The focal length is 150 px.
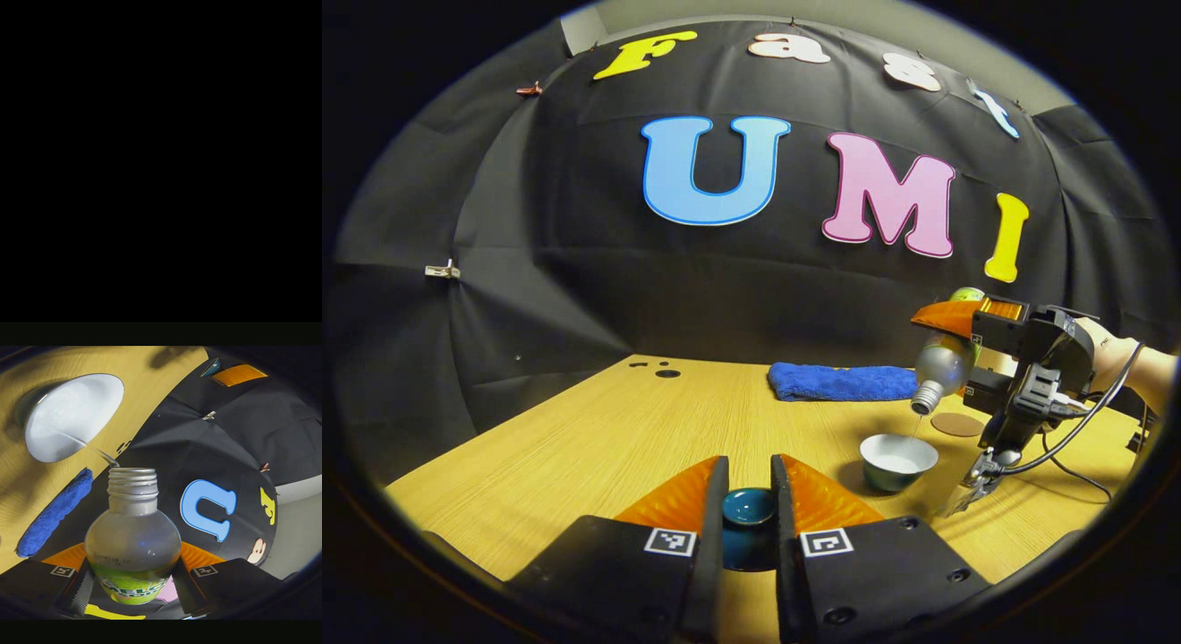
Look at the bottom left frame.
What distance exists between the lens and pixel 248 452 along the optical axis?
23.78 inches

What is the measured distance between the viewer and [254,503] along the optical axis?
0.637 m

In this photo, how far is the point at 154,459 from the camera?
0.648 metres

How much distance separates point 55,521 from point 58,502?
0.193 ft

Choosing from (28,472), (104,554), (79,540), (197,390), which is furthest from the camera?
(197,390)

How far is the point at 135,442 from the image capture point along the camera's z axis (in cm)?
65.1

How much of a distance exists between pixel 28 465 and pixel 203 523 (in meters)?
0.603

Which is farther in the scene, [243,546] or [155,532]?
[243,546]

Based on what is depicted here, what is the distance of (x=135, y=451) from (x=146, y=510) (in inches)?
24.26

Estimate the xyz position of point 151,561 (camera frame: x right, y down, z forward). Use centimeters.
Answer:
(-0.3, 4.8, 6.7)

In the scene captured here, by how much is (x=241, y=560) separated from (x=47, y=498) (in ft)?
1.068

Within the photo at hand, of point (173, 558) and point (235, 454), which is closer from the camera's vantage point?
point (173, 558)

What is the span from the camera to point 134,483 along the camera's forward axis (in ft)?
0.248

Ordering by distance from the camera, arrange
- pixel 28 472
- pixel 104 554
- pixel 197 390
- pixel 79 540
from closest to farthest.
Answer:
pixel 104 554 → pixel 28 472 → pixel 79 540 → pixel 197 390

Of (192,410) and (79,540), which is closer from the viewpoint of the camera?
(79,540)

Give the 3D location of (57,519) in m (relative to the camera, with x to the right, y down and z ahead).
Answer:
(-0.251, 0.105, 0.275)

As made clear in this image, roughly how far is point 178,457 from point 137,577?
2.005 ft

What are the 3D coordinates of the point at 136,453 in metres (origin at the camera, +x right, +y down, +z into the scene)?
(-0.112, -0.161, 0.656)

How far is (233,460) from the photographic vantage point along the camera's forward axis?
643 millimetres

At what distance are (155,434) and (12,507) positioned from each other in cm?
63.5

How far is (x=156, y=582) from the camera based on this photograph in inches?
2.95

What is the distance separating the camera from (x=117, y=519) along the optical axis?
7.5cm

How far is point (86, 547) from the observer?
73 mm
